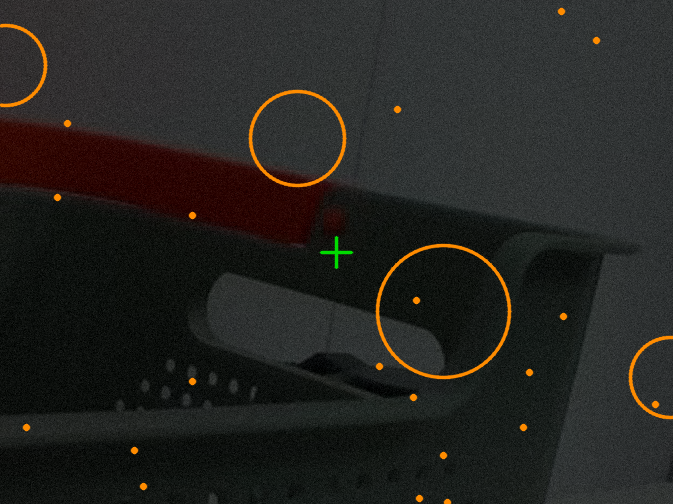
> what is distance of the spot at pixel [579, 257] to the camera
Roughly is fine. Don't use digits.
thirty-one centimetres
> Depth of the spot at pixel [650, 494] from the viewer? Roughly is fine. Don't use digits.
ninety-two centimetres
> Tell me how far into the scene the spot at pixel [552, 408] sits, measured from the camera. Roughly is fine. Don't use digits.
thirty-two centimetres
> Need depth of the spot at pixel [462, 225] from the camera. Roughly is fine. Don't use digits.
thirty-nine centimetres
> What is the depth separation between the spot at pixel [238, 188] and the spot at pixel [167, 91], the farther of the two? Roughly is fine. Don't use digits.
eleven centimetres
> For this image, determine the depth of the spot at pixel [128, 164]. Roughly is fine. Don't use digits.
forty-eight centimetres
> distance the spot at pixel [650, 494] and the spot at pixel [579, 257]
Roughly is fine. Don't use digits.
sixty-five centimetres
